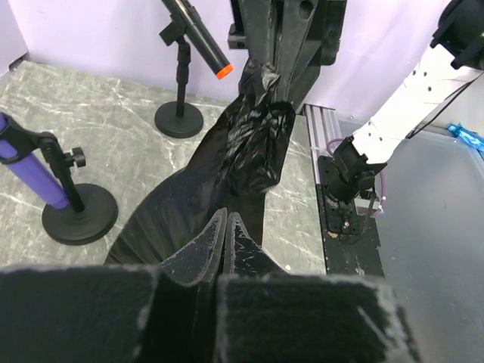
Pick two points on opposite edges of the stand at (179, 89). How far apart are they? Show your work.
Physical size ≈ 21.9 cm
Edge pixels: (179, 29), (179, 138)
Size in the image = 138 - 29 = 109 px
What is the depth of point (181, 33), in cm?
50.8
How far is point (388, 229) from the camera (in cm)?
62.6
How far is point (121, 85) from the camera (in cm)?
71.5
